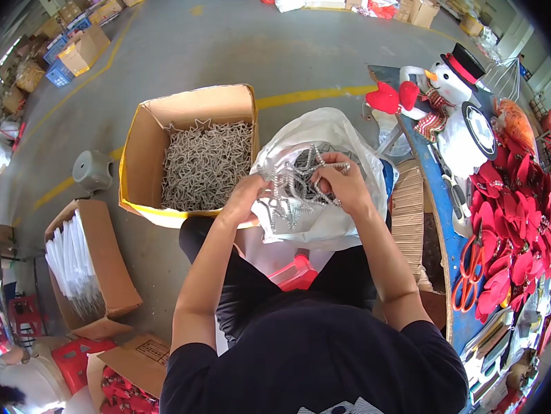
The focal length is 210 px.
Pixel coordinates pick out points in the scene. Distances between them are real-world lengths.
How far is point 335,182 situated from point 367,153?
7.03 inches

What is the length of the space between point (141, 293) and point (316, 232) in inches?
40.33

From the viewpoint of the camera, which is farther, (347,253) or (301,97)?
(301,97)

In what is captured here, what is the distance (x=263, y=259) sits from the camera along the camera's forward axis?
3.443 ft

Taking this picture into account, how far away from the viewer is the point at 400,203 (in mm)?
752

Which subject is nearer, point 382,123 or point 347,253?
point 347,253

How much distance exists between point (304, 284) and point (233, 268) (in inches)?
8.54

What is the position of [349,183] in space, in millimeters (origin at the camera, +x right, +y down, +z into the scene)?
(123, -39, 334)

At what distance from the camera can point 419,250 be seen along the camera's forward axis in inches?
24.33

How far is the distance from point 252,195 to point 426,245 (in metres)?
0.972

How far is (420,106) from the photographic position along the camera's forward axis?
0.468 metres

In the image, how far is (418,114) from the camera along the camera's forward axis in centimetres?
42.7

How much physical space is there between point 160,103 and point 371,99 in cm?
83.0

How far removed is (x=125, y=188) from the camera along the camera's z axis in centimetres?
64.5

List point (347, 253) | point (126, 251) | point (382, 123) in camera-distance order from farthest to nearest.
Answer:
point (382, 123), point (126, 251), point (347, 253)

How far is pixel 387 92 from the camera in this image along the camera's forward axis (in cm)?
41.3

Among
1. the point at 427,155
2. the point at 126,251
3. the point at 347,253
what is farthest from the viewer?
the point at 126,251

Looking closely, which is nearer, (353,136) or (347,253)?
(353,136)

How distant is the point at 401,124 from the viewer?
1.484 ft

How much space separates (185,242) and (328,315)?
48.3 cm

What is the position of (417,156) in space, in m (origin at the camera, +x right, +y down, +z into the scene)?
(0.355, -0.126, 0.429)

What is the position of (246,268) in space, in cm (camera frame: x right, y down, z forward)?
(-7.6, 16.4, 54.8)

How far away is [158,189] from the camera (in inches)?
36.53
